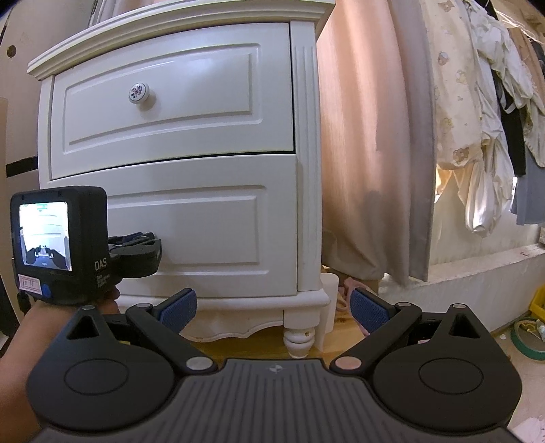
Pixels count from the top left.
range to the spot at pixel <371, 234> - 83.3 centimeters
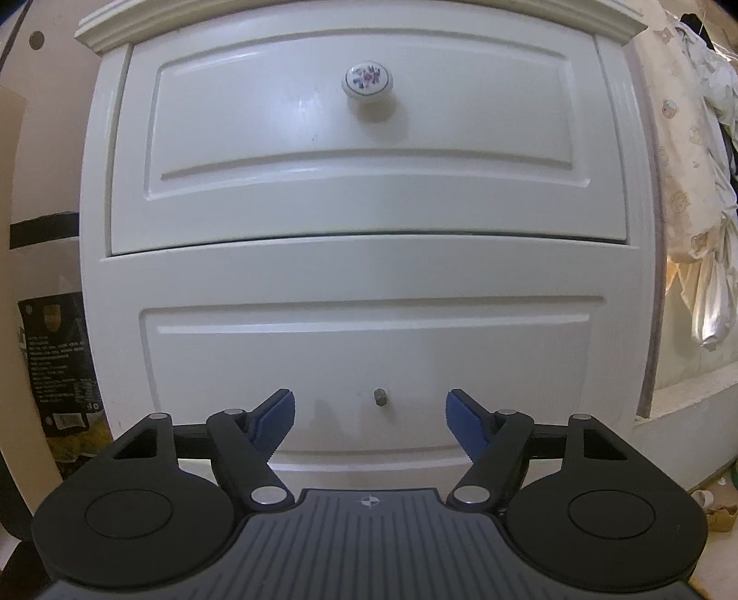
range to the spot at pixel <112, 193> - 19.5 centimeters
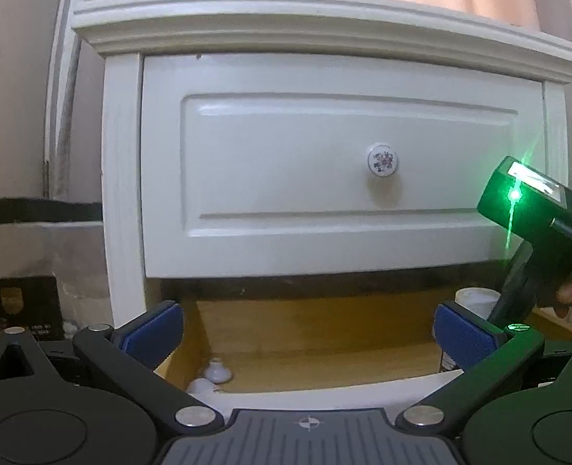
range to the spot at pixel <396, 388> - 15.0 centimeters
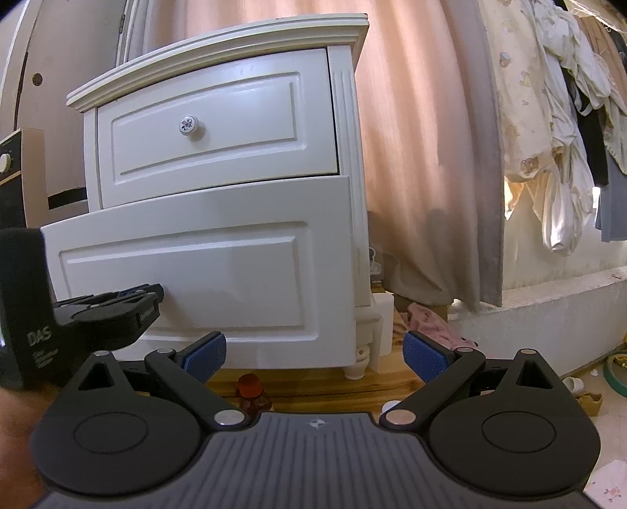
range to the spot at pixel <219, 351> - 12.0 centimeters
